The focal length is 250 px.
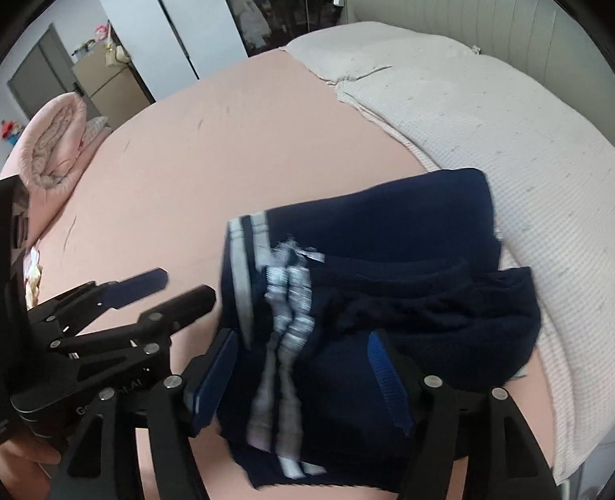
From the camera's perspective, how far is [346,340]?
15.3 centimetres

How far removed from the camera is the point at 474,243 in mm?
157

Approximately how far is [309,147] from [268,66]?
0.54 meters

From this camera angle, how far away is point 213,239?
0.27 metres

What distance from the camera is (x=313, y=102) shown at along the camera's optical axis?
0.38m

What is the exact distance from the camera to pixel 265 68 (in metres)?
0.59

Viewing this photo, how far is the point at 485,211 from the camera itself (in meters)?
0.16

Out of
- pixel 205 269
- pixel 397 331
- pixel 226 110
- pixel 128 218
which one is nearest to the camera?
pixel 397 331

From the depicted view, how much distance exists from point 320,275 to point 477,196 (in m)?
0.14

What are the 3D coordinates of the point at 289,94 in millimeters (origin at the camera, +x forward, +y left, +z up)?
(428, 35, 317)

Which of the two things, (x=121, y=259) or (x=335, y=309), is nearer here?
(x=335, y=309)

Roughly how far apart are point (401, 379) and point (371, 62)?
51.4 centimetres

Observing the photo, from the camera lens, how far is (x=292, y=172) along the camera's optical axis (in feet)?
0.96

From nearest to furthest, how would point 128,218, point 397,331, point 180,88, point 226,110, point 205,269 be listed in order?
point 397,331
point 205,269
point 128,218
point 226,110
point 180,88

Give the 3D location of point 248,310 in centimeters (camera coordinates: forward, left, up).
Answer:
(16.6, 4.1, -4.2)

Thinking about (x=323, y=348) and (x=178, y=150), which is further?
(x=178, y=150)

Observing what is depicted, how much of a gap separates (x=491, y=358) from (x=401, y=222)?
11.9cm

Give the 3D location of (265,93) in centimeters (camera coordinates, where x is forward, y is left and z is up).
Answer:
(46.5, 9.3, 35.4)

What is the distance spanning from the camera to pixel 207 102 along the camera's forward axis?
1.771 ft

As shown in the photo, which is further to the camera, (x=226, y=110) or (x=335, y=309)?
(x=226, y=110)

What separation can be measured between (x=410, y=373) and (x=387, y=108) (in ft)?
1.08

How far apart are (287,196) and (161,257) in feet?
0.58

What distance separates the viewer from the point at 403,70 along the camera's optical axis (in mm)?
310
